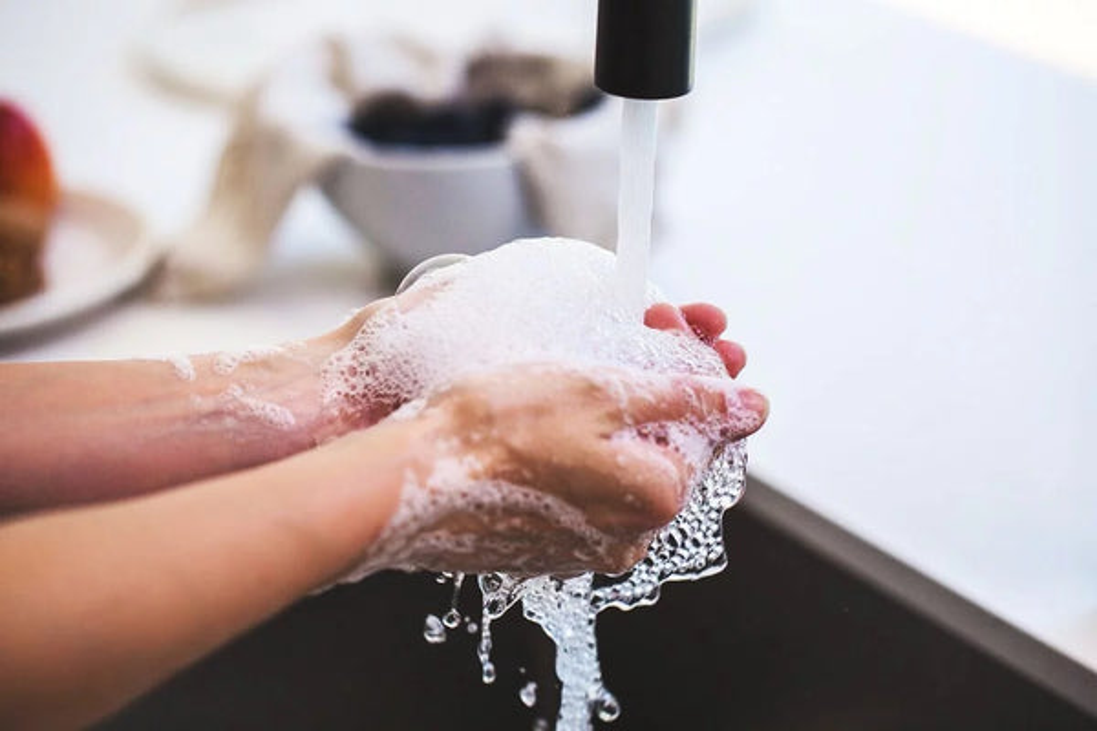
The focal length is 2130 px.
Along the camera's viewing axis, the white bowl at pixel (430, 200) is 1.3 metres out.
